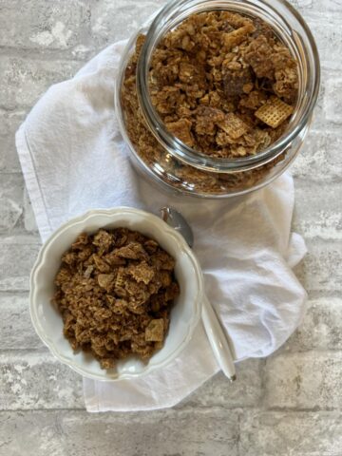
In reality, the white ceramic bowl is 12.8 centimeters wide.
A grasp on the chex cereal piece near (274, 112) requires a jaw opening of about 1.9 centimeters.
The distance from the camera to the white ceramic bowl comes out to 62.2 centimeters.
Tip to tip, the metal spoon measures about 14.2 centimeters.
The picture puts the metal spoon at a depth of 63.8 centimeters.
